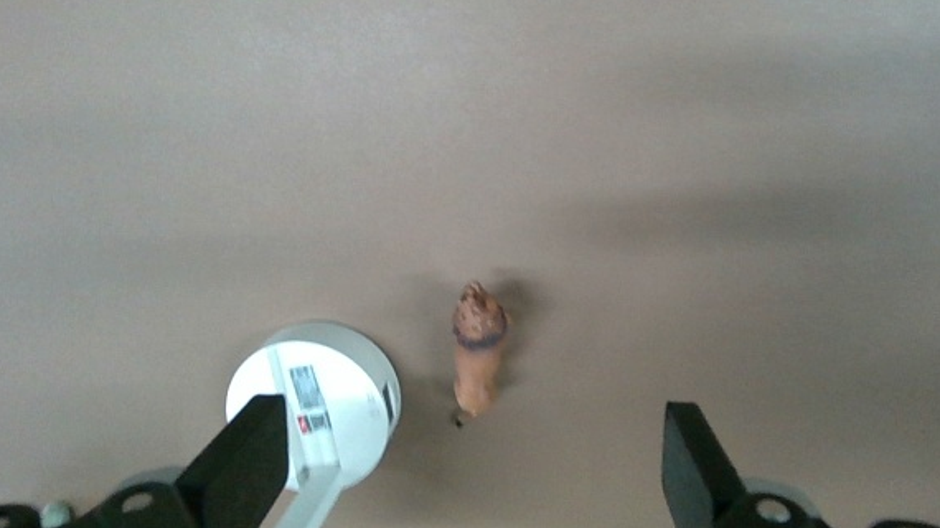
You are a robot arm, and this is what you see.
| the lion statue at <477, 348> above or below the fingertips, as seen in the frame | above |
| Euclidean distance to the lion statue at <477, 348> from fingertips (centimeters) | 22.7 |
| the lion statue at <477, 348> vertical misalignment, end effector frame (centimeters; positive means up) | -5.1 |
